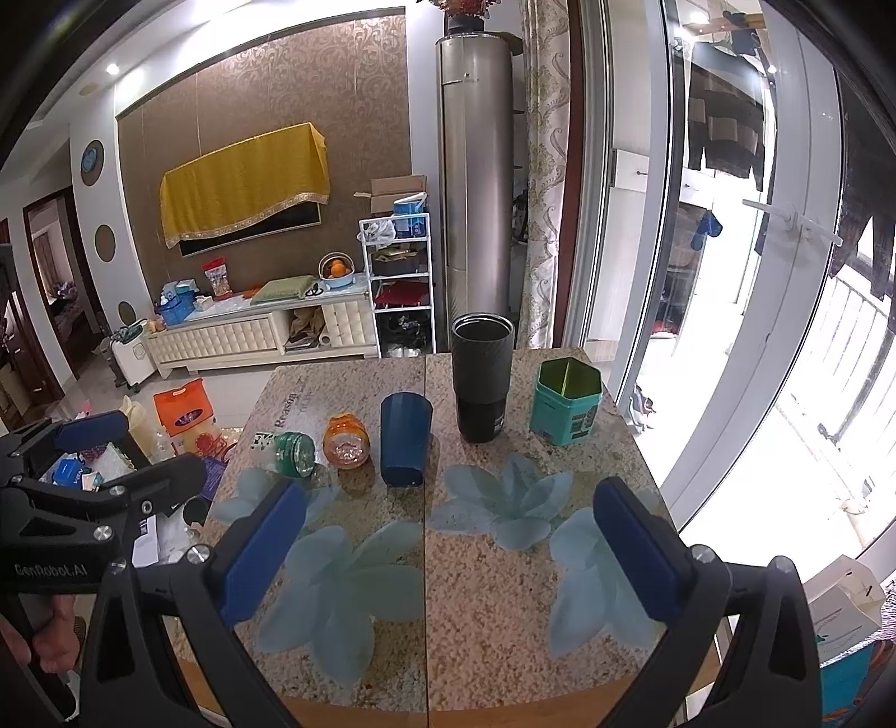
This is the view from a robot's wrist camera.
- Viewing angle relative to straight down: 54°
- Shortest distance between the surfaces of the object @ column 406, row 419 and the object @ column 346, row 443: 0.023 m
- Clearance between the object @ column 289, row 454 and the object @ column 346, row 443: 0.026 m
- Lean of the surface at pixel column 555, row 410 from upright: 2°
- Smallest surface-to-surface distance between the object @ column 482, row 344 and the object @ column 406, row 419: 0.032 m
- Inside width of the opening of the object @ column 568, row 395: 0.093 m
